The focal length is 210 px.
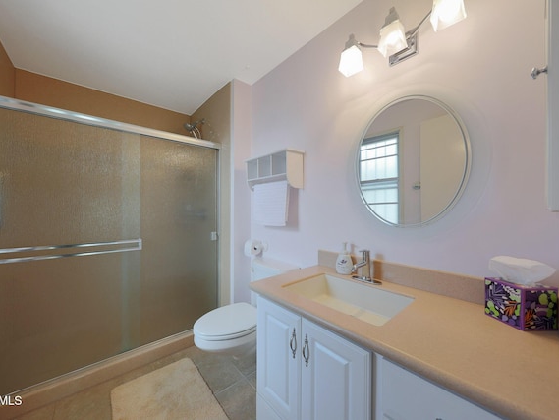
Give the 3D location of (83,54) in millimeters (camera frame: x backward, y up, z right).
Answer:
(-1522, 1174, -1484)

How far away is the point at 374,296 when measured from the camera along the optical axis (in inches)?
43.1

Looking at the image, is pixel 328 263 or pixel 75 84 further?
pixel 75 84

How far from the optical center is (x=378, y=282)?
1140 millimetres

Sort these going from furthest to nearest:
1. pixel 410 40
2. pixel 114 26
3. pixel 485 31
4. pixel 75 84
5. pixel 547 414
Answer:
pixel 75 84, pixel 114 26, pixel 410 40, pixel 485 31, pixel 547 414

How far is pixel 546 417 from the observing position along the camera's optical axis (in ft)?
1.38

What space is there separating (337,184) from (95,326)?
6.62 feet

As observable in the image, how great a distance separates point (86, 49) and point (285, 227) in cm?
197

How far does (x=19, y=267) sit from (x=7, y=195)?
445 mm

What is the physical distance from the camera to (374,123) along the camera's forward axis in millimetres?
1192

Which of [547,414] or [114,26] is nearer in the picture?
[547,414]

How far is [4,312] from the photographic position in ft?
3.88

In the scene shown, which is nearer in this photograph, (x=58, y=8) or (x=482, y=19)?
(x=482, y=19)

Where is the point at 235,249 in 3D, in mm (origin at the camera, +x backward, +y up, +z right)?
(-1950, -361, -417)

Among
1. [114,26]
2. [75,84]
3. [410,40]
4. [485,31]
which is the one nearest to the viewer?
[485,31]

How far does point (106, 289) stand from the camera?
1.56 m

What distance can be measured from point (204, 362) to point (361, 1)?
2.62 meters

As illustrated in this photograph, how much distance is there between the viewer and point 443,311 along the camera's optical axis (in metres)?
0.85

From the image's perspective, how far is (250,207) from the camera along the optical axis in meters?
2.05

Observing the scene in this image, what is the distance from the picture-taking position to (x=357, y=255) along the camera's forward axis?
4.18 feet

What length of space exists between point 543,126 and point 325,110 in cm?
94

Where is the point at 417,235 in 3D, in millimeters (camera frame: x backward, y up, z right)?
(-1081, -123, 652)

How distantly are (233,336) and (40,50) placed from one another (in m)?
2.44
